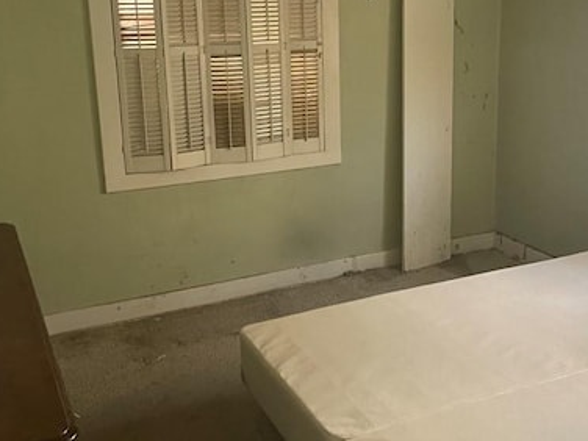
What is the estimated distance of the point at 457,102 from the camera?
4.23m

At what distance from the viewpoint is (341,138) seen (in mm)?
3969

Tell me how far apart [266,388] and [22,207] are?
163 centimetres

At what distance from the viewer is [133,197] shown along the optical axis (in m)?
3.60

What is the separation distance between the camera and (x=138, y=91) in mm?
3438

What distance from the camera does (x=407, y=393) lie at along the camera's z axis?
2223 millimetres

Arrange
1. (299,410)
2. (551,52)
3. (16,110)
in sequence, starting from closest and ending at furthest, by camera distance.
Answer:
(299,410), (16,110), (551,52)

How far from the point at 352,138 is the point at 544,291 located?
1.50m

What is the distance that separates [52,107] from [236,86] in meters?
0.88

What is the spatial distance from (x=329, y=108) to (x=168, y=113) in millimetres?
888

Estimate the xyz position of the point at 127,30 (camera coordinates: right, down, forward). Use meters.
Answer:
(-0.77, -0.89, 3.34)

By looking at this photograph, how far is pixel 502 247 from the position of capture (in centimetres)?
453

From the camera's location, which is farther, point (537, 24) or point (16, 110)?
point (537, 24)

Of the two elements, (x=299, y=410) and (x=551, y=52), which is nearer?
(x=299, y=410)

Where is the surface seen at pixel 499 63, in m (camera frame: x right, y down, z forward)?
(1.24, -0.95, 4.28)

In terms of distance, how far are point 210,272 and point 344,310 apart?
1256 mm

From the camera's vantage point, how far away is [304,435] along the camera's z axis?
219 centimetres

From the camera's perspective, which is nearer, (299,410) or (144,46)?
(299,410)

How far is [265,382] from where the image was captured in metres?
2.47

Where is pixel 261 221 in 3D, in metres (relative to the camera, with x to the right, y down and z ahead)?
(-0.17, 0.00, 3.92)

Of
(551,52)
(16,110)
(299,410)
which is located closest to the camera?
(299,410)

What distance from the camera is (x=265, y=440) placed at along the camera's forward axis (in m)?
2.73

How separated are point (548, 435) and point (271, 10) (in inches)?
95.5
